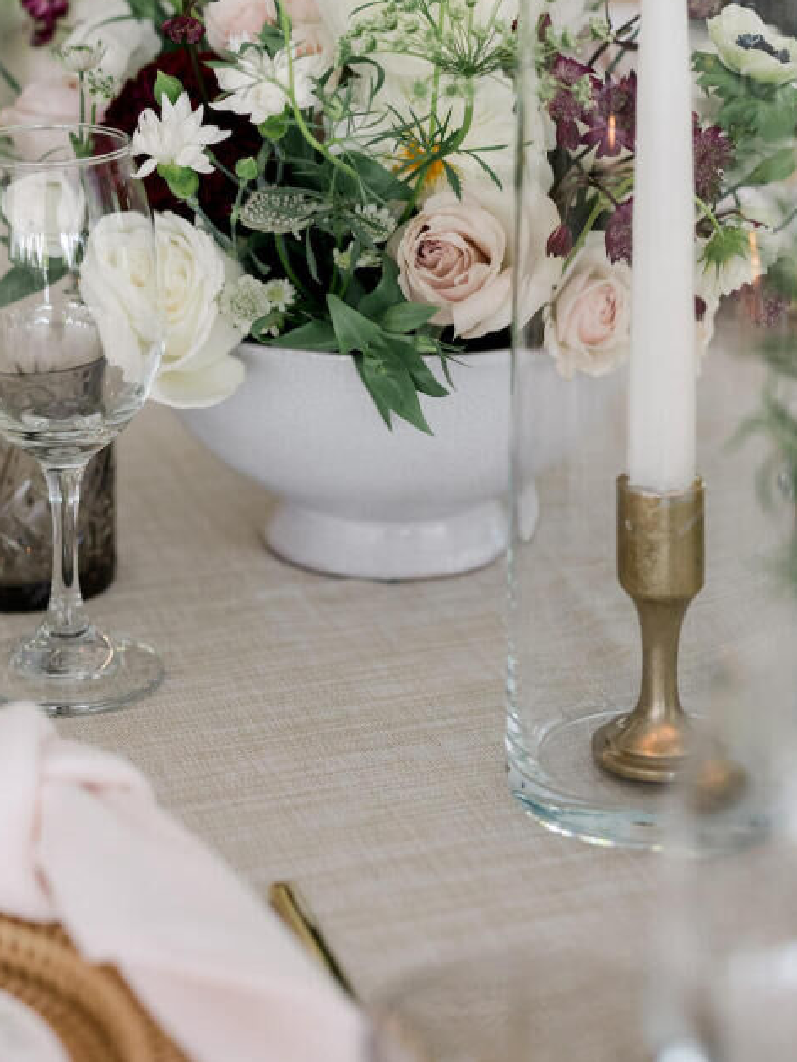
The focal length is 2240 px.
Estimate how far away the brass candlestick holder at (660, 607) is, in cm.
66.9
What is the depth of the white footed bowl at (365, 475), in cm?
81.4
